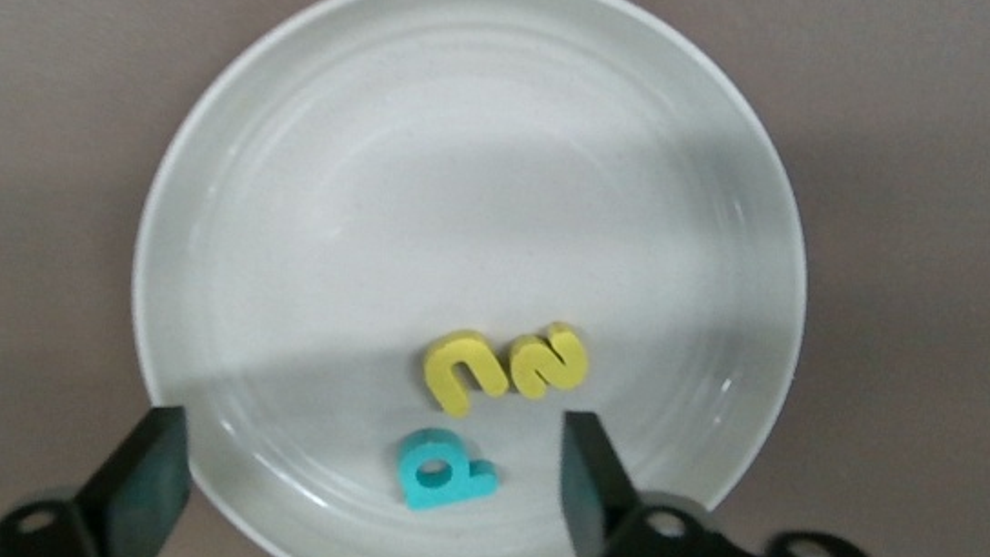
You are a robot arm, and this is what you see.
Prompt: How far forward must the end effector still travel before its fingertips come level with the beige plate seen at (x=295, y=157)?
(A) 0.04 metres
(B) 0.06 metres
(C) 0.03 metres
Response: (B) 0.06 metres

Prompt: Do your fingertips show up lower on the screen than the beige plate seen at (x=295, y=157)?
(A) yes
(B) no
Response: (A) yes

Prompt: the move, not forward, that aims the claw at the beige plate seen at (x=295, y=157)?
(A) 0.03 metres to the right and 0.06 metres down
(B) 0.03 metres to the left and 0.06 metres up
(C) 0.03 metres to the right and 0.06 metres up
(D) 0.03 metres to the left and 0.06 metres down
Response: (B) 0.03 metres to the left and 0.06 metres up

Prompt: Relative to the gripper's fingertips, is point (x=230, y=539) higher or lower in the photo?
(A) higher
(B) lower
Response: (B) lower

